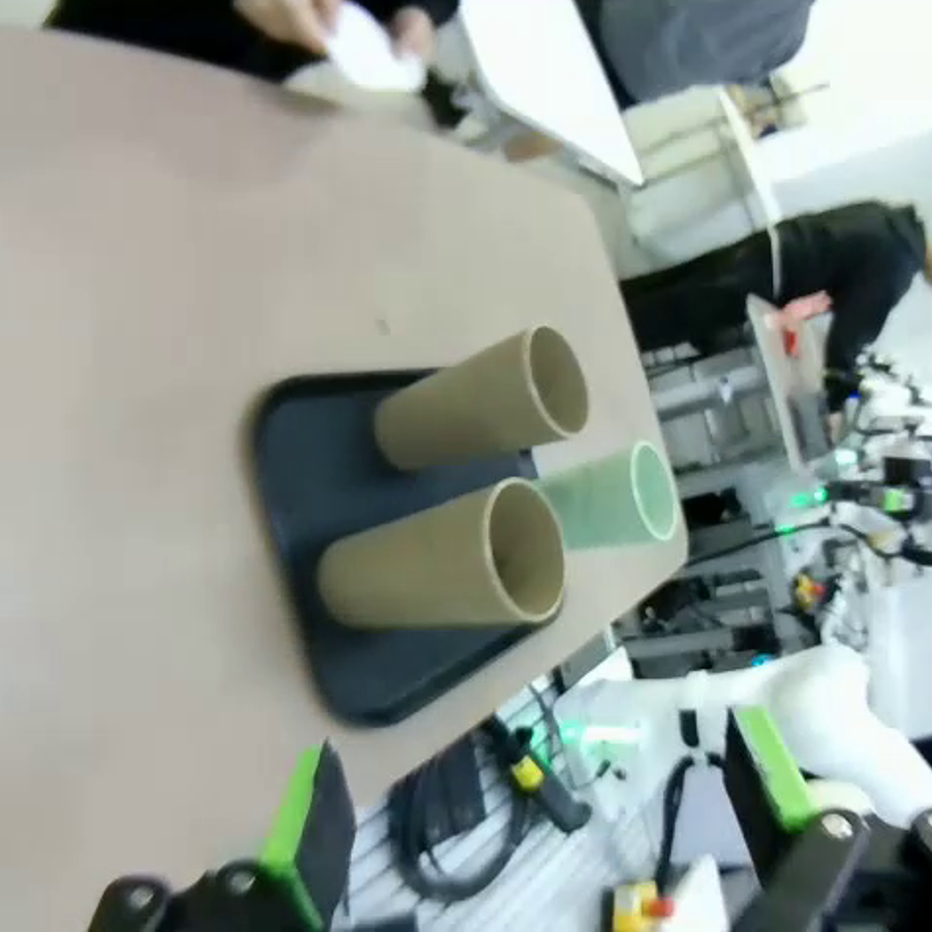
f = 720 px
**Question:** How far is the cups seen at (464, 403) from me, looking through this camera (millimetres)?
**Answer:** 508 millimetres

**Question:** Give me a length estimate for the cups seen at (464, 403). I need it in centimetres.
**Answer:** 17.1 centimetres

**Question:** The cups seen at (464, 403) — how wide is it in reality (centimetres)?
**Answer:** 7.5 centimetres

